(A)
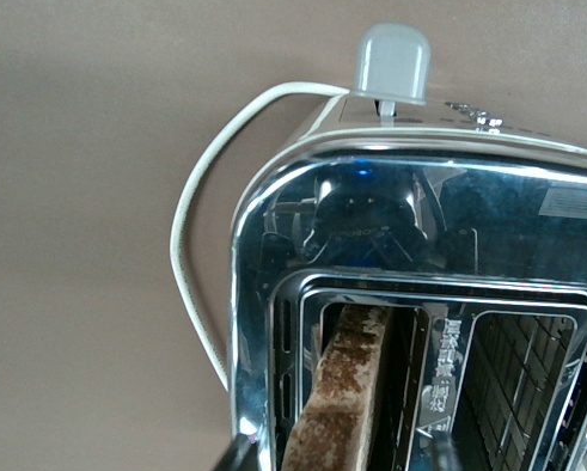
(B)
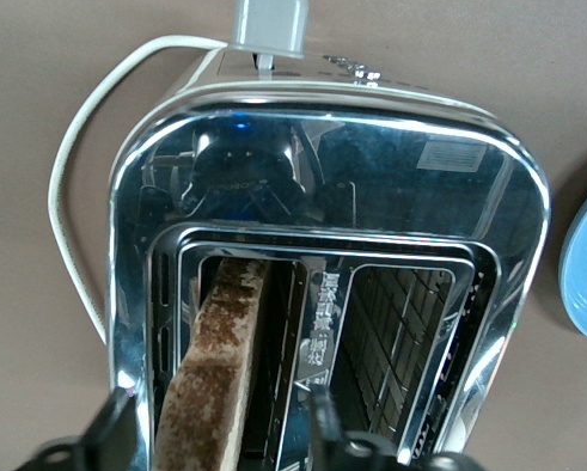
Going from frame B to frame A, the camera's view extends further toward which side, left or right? Left
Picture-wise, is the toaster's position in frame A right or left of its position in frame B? Right
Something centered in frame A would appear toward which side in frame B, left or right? Left
